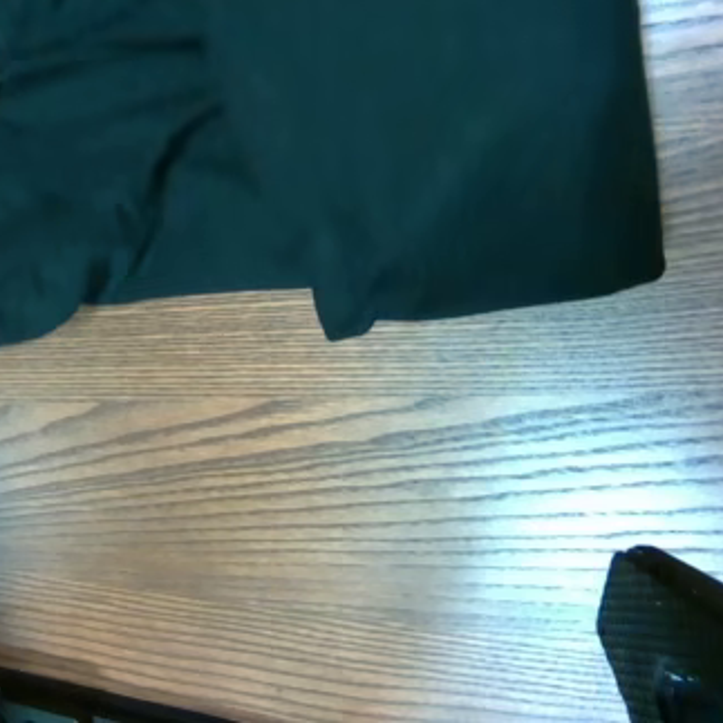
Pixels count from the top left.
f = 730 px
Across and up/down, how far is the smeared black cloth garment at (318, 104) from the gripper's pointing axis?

right: 1.9cm, then up: 3.1cm

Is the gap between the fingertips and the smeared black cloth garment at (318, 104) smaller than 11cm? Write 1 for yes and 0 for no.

0

